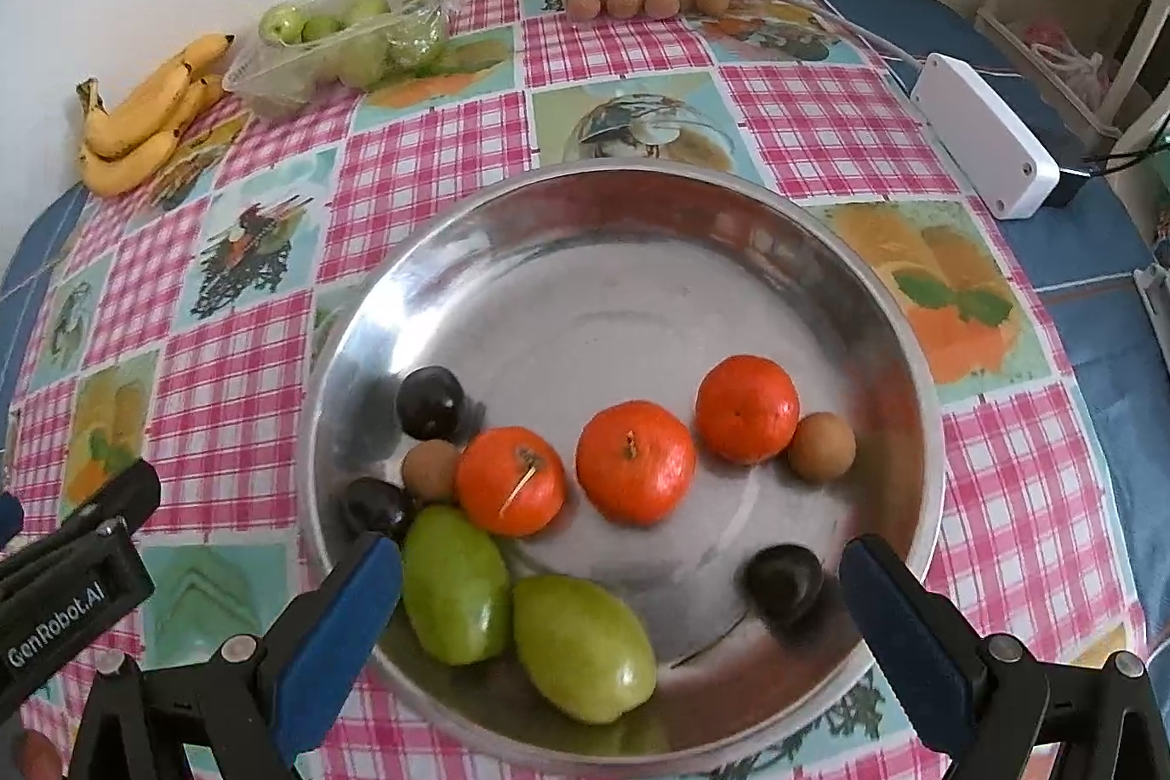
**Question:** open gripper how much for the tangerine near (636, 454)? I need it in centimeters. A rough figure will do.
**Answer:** 4

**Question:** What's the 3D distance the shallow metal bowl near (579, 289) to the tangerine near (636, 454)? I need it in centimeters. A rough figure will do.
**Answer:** 9

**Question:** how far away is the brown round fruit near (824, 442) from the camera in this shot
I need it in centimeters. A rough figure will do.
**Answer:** 17

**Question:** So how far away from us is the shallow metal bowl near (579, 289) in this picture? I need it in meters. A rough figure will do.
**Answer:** 0.22

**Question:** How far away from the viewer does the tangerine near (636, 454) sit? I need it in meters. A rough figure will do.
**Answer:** 0.16

